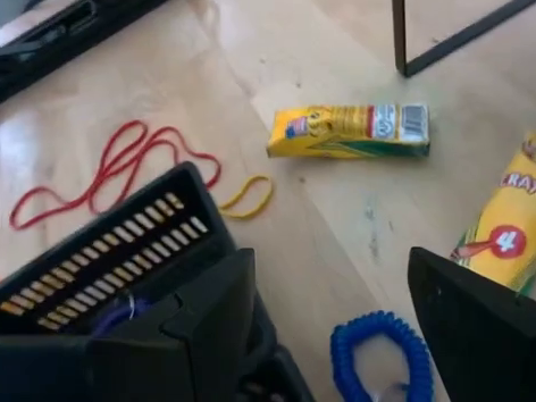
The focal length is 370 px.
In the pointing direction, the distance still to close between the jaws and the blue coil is 2 in.
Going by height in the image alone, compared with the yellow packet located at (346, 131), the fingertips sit lower.
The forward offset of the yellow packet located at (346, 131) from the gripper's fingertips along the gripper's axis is 5 in.
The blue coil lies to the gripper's right.
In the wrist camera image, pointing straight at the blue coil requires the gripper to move down.
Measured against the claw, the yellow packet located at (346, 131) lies right.
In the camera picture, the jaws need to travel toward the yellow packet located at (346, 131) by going up.
